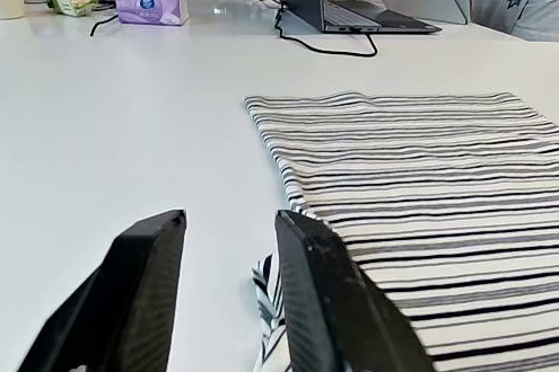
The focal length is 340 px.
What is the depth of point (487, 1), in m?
0.92
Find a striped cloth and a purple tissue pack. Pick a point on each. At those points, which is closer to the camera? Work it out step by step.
Striped cloth: at (460, 197), depth ≈ 24.9 cm
Purple tissue pack: at (141, 2), depth ≈ 63.1 cm
Depths: 24.9 < 63.1
Answer: striped cloth
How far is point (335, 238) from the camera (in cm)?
7.5
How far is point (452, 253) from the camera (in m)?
0.20
